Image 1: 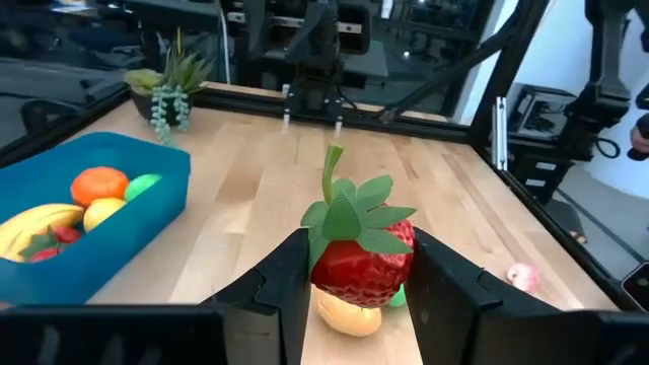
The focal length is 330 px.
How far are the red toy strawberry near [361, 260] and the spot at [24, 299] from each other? About 28.6 cm.
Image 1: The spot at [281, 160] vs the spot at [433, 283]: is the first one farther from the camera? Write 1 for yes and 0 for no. 1
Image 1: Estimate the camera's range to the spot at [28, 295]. 23.3 cm or so.
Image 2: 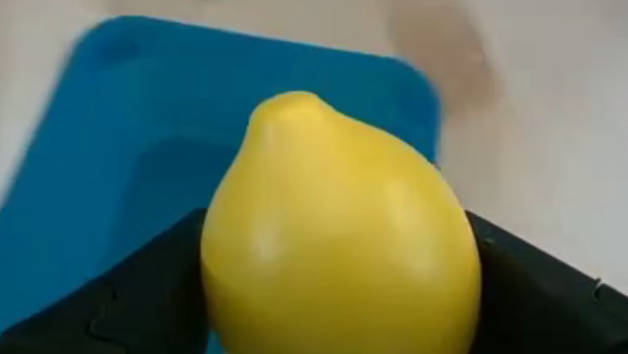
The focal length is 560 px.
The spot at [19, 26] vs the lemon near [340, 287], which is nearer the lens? It's the lemon near [340, 287].
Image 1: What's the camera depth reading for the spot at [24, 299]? Depth: 24.0 cm.
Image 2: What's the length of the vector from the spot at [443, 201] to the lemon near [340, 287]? I'd say 2.0 cm.
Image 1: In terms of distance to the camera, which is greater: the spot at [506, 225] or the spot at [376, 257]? The spot at [506, 225] lies farther out.
